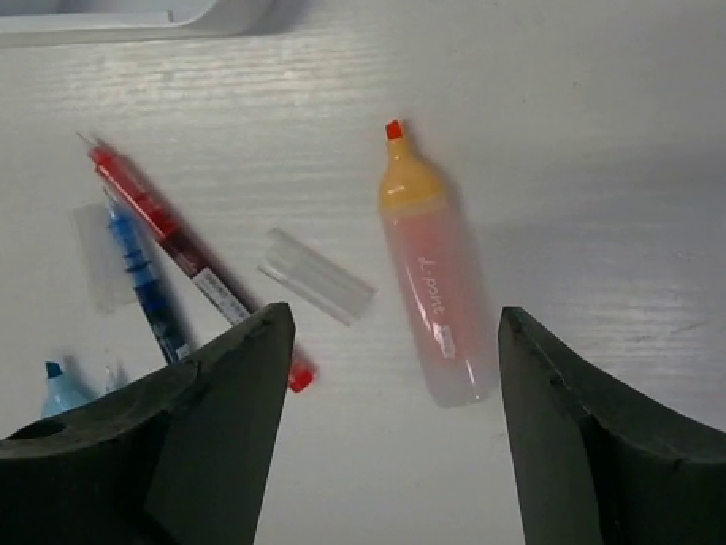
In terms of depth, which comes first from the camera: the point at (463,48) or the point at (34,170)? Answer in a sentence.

I'd say the point at (463,48).

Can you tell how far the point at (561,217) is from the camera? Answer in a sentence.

The depth is 20.9 cm.

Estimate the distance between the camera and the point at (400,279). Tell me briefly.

Maybe 22.0 cm.

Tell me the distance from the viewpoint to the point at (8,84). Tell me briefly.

23.1 cm from the camera.

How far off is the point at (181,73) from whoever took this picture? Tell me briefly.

21.8 cm.

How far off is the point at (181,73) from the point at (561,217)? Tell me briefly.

Somewhere around 14.1 cm.

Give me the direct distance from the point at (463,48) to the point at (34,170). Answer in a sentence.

It comes to 16.4 cm.

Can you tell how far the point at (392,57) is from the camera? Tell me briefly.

Depth: 20.3 cm.

